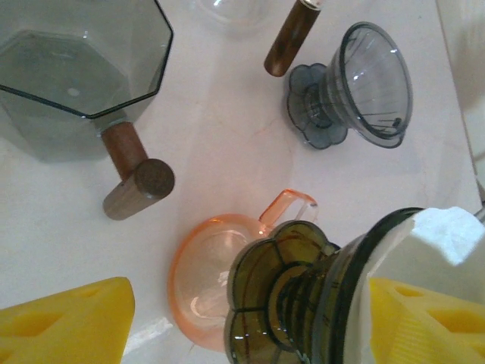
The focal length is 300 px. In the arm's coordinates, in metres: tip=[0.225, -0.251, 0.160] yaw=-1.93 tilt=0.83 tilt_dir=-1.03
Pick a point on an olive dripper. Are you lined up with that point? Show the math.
Olive dripper: pixel (303, 296)
Where the gripper would land if lowered straight down: (133, 260)
Error right in the image ~ 0.043 m
Error up in the image ~ -0.010 m
Image right, in the arm's axes = (cos(yaw), sin(yaw)) = (cos(-1.93), sin(-1.93)) = (-0.352, -0.936)
Image up, in the arm's axes = (-sin(yaw), cos(yaw)) = (0.936, -0.352)
Move = error right * image right + error up * image up = 0.043 * (-0.352, -0.936) + (-0.010) * (0.936, -0.352) = (-0.024, -0.037) m
Target = tip + move = (0.225, -0.251) + (-0.024, -0.037) = (0.201, -0.288) m
Length of the move = sqrt((-0.024)**2 + (-0.037)**2) = 0.044 m
Lined up (within 0.02 m)? 0.044 >= 0.02, so no
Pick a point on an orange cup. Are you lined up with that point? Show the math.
Orange cup: pixel (198, 277)
Where the gripper would land if lowered straight down: (133, 260)
Error right in the image ~ 0.049 m
Error up in the image ~ -0.016 m
Image right, in the arm's axes = (cos(yaw), sin(yaw)) = (cos(-1.93), sin(-1.93)) = (-0.352, -0.936)
Image up, in the arm's axes = (-sin(yaw), cos(yaw)) = (0.936, -0.352)
Move = error right * image right + error up * image up = 0.049 * (-0.352, -0.936) + (-0.016) * (0.936, -0.352) = (-0.032, -0.040) m
Target = tip + move = (0.225, -0.251) + (-0.032, -0.040) = (0.193, -0.291) m
Length of the move = sqrt((-0.032)**2 + (-0.040)**2) = 0.051 m
Lined up (within 0.02 m)? 0.051 >= 0.02, so no
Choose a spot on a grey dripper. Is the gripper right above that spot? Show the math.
Grey dripper: pixel (371, 80)
Where the gripper would land if lowered straight down: (133, 260)
Error right in the image ~ 0.208 m
Error up in the image ~ 0.169 m
Image right, in the arm's axes = (cos(yaw), sin(yaw)) = (cos(-1.93), sin(-1.93)) = (-0.352, -0.936)
Image up, in the arm's axes = (-sin(yaw), cos(yaw)) = (0.936, -0.352)
Move = error right * image right + error up * image up = 0.208 * (-0.352, -0.936) + 0.169 * (0.936, -0.352) = (0.085, -0.254) m
Target = tip + move = (0.225, -0.251) + (0.085, -0.254) = (0.310, -0.505) m
Length of the move = sqrt(0.085**2 + (-0.254)**2) = 0.268 m
Lined up (within 0.02 m)? 0.268 >= 0.02, so no
